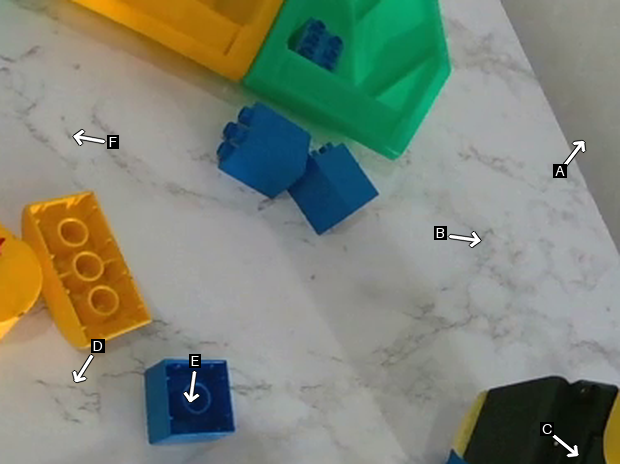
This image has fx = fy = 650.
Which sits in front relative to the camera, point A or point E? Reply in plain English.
Between point E and point A, the nearer to the camera turns out to be point E.
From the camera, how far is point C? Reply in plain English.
From the viewpoint of this photo, point C is 275 mm away.
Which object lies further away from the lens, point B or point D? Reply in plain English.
For point B versus point D, the deeper object is point B.
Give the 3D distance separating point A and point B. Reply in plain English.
The direct distance between point A and point B works out to 296 mm.
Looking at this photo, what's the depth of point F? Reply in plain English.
In this image, the depth of point F is roughly 313 mm.
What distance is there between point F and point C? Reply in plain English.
The distance separating point F and point C is roughly 269 mm.
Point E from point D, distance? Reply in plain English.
The straight-line distance between point E and point D is 48 mm.
